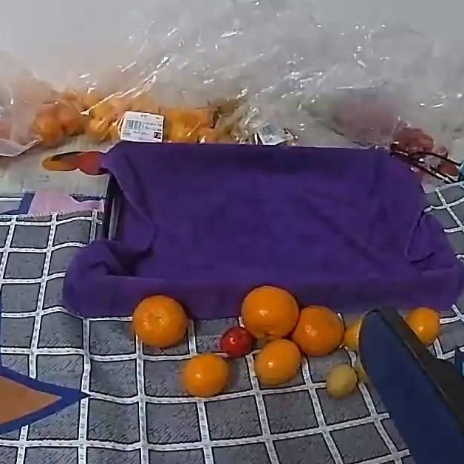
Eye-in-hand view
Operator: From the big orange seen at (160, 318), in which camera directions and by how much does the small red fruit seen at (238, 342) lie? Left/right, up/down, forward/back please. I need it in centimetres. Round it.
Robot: right by 6 centimeters; down by 2 centimeters; back by 0 centimeters
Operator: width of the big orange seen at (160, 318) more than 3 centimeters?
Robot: yes
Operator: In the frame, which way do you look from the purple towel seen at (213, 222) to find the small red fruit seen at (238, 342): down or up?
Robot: down
